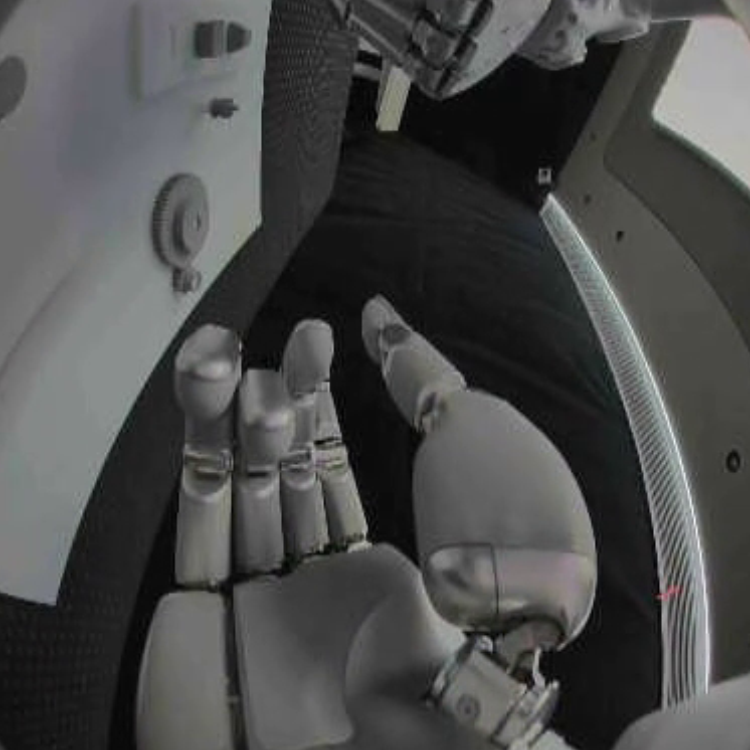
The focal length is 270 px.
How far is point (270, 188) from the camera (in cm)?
32.3
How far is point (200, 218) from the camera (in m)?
0.175
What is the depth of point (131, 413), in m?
0.174
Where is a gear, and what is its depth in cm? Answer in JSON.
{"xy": [181, 222], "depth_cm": 15.7}
